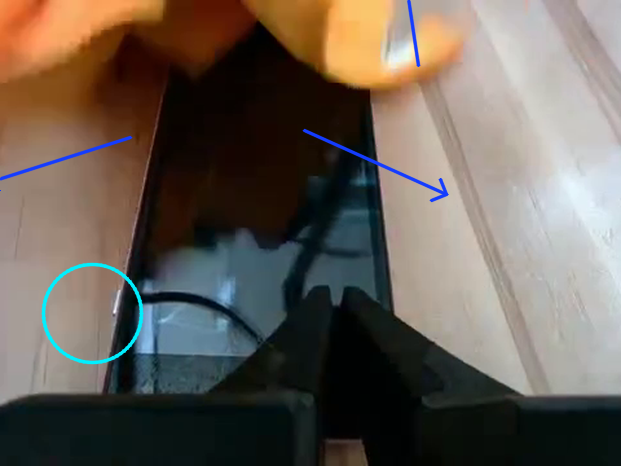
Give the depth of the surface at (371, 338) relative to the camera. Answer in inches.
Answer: 3.1 in
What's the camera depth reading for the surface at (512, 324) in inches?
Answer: 3.7 in
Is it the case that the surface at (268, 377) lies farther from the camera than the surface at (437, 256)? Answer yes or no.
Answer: no
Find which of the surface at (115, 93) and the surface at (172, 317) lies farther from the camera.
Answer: the surface at (115, 93)
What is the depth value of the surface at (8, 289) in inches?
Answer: 3.2 in
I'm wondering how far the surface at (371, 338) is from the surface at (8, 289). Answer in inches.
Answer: 2.9 in
